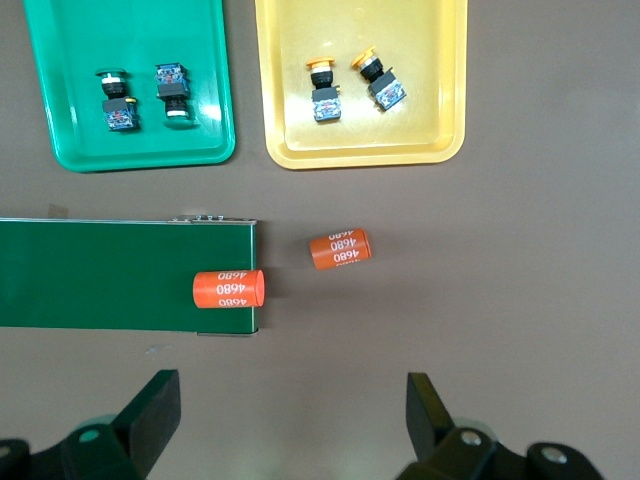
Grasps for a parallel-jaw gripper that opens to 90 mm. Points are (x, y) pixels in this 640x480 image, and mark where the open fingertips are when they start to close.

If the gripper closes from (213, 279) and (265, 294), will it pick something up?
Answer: No

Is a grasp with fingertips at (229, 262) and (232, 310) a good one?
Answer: Yes

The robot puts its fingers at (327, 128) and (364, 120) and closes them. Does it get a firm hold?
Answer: No

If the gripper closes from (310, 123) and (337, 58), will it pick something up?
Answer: Yes

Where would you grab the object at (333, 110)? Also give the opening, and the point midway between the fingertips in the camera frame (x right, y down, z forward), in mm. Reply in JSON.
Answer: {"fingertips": [[305, 94], [343, 88]], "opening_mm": 52, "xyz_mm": [2, -202, 520]}

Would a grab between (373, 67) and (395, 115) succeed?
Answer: No

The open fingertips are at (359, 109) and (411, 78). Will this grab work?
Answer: Yes

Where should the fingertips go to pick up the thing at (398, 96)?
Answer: [[368, 106], [402, 80]]

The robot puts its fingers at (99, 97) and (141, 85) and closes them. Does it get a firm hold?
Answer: Yes

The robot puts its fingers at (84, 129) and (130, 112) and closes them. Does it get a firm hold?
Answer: No

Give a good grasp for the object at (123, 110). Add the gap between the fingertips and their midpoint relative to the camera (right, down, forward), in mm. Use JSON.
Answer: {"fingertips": [[97, 114], [155, 107]], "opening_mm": 84, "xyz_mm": [-271, -180, 530]}

